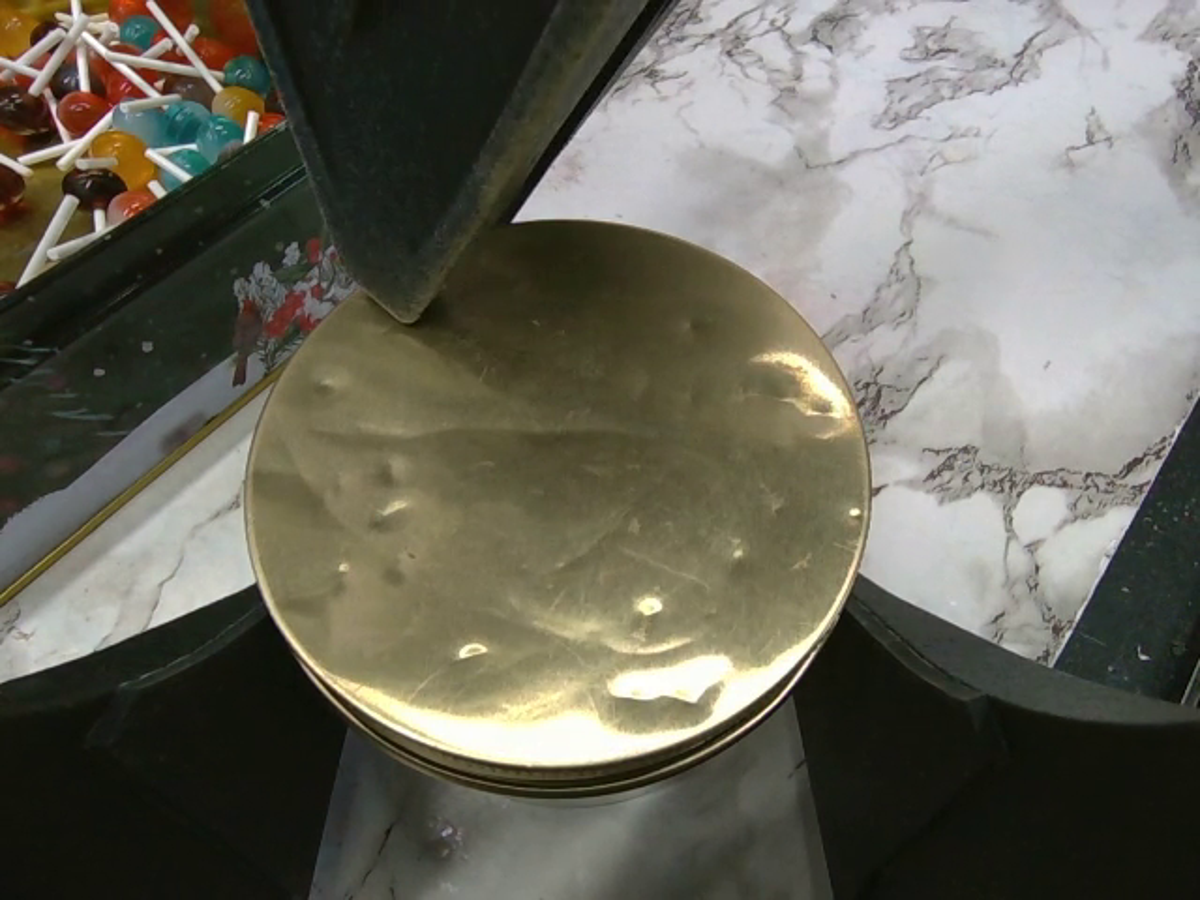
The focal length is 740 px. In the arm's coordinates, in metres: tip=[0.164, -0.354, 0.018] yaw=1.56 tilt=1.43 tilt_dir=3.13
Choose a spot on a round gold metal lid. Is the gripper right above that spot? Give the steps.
Round gold metal lid: pixel (555, 514)
Where the gripper would land: (573, 552)
Error right in the image ≈ 0.000 m
Error up in the image ≈ -0.021 m, after correcting for the viewing angle (in raw pixels, the point is above the landing spot)
Image right, in the arm's axes = (cos(yaw), sin(yaw)) = (cos(1.56), sin(1.56)) = (0.011, 1.000)
Image up, in the arm's axes = (-sin(yaw), cos(yaw)) = (-1.000, 0.011)
Move = error right × image right + error up × image up = 0.000 × (0.011, 1.000) + (-0.021) × (-1.000, 0.011) = (0.021, 0.000) m
Target = tip + move = (0.164, -0.354) + (0.021, 0.000) = (0.185, -0.354) m
Length of the move = √(0.021² + 0.000²) = 0.021 m
Lined up (within 0.02 m)? 0.021 ≥ 0.02, so no
